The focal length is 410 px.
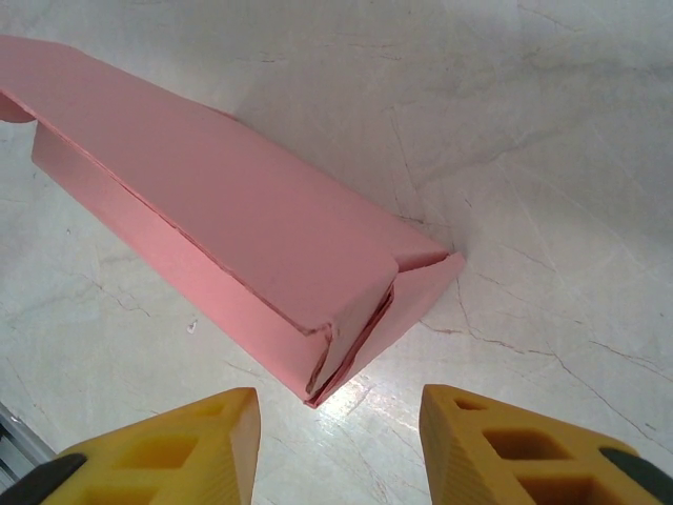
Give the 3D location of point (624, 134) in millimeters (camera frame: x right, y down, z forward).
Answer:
(117, -48, 164)

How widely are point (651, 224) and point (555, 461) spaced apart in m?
0.145

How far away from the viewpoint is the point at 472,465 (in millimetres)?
60

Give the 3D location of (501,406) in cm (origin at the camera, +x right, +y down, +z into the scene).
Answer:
(3.2, 2.9, 7.8)

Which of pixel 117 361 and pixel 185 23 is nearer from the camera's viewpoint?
pixel 185 23

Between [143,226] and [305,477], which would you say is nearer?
[143,226]

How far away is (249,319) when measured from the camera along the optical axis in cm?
11.9

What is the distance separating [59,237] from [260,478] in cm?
23.5

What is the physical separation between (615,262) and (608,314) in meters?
0.021

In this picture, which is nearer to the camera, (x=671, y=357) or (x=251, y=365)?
(x=671, y=357)

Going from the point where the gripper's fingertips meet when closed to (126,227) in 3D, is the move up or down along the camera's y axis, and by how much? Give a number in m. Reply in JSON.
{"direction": "up", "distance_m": 0.044}

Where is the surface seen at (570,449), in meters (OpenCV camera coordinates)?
(0.037, 0.030, 0.063)

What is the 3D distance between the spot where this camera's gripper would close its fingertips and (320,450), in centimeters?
15.5

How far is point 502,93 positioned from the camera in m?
0.183

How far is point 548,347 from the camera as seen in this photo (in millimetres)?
179

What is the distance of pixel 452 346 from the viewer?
0.196 metres

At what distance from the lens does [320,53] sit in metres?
0.219

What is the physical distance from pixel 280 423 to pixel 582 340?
0.163 m

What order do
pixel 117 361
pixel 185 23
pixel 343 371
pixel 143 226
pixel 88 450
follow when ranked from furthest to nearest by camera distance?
pixel 117 361, pixel 185 23, pixel 143 226, pixel 343 371, pixel 88 450

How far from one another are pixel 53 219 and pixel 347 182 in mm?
249

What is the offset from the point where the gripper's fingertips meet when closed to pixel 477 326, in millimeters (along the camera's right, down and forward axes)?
(66, -1, 98)

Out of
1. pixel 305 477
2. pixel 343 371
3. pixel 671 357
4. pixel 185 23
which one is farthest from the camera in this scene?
pixel 185 23

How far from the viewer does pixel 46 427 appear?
33.5 centimetres

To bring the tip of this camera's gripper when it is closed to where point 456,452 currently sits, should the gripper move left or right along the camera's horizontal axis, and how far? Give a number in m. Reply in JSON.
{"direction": "right", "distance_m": 0.019}

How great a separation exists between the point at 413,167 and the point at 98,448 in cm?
17.2

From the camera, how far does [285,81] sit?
9.00 inches

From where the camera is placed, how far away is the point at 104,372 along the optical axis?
0.303 meters
